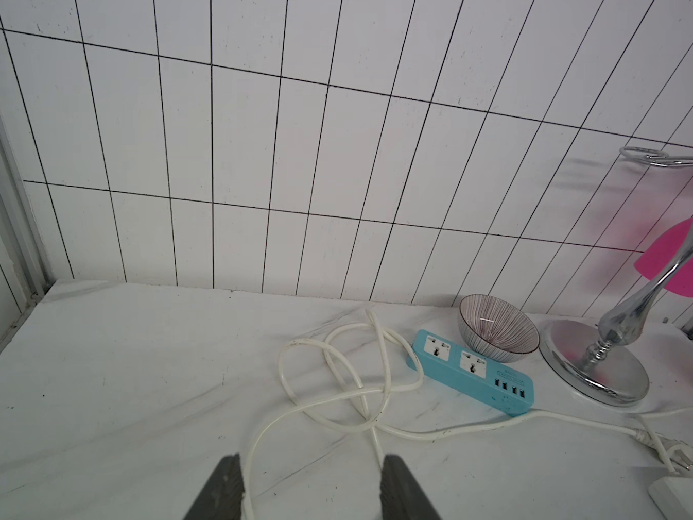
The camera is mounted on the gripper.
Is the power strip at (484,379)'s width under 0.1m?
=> Yes
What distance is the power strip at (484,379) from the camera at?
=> Approx. 447mm
